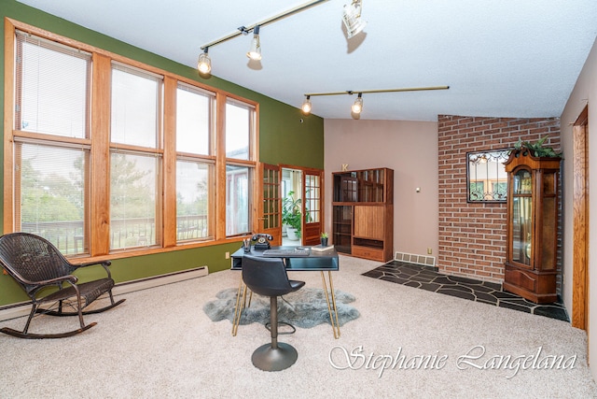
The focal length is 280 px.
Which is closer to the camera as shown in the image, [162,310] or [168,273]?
[162,310]

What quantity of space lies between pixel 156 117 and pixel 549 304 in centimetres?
568

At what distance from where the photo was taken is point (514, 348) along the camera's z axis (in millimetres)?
2357

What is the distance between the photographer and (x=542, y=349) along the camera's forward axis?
7.70 ft

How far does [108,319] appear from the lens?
2863 millimetres

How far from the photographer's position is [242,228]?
5.15 metres

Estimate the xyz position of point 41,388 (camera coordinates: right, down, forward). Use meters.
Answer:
(-1.72, 1.26, 1.84)

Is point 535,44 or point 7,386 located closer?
point 7,386

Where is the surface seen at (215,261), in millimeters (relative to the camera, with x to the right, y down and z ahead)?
(-1403, 1035, 4629)

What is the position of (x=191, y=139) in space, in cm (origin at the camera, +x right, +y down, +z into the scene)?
(-170, -95, 439)

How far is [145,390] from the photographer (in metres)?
1.83

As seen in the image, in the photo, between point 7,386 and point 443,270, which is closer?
point 7,386

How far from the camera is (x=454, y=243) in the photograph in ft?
15.2

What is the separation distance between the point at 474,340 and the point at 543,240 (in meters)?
1.81

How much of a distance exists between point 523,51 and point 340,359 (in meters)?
3.00

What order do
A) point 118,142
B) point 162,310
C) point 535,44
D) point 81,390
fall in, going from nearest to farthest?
point 81,390, point 535,44, point 162,310, point 118,142

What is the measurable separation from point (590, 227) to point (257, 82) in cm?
445

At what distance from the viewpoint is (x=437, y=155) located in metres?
5.08

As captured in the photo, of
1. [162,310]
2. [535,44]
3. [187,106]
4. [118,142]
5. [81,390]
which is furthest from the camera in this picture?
[187,106]

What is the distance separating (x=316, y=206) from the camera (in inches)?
263

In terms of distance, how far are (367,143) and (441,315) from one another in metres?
4.07

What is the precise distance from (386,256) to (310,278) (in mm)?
2005

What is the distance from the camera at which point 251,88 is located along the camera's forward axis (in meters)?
5.04
